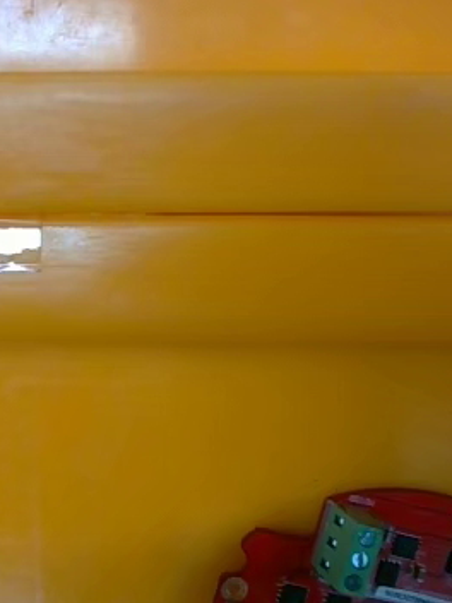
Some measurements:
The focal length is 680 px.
[request] What is the distance between the camera and point column 384, row 550? In cm, please. Reply in plain English.
[reply] Judging by eye, point column 384, row 550 is 15.0 cm from the camera.
[request] If I'm looking through this camera, how far away is point column 307, row 60? In cm, please. Reply in plain English.
[reply] The distance between the lens and point column 307, row 60 is 13.7 cm.
[request] At what distance from the camera does point column 286, row 35 appear? In cm, please. Reply in plain English.
[reply] Looking through the camera, point column 286, row 35 is about 13.7 cm away.
[request] How far is point column 411, row 389 from where the picture was taken? In cm, please. Reply in plain English.
[reply] The depth at point column 411, row 389 is 14.9 cm.
[request] Distance of point column 141, row 574 from the lens? In cm, please. Reply in plain English.
[reply] In this image, the depth of point column 141, row 574 is roughly 15.3 cm.
[request] distance from camera to point column 276, row 466? In cm, please. Reply in plain English.
[reply] Relative to the camera, point column 276, row 466 sits at a depth of 15.0 cm.
